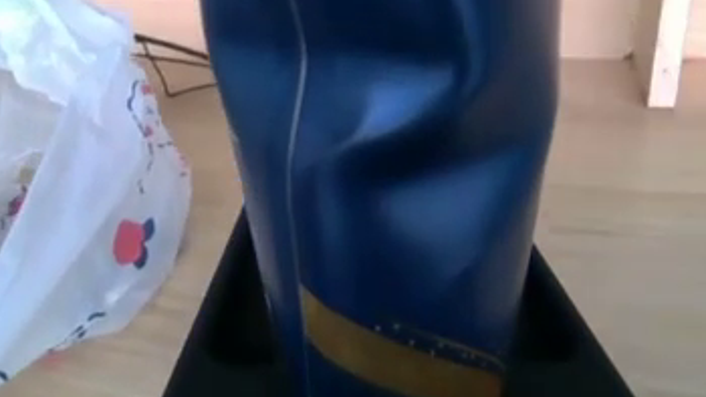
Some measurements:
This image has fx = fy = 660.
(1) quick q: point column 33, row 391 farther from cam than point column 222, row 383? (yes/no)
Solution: Yes
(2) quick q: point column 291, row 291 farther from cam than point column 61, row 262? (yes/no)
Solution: No
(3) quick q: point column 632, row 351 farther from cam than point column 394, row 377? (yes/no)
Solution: Yes
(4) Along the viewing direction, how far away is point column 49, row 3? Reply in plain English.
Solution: The distance from the camera to point column 49, row 3 comes out to 397 millimetres.
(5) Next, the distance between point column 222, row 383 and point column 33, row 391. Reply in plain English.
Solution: As the crow flies, point column 222, row 383 to point column 33, row 391 is 266 millimetres.
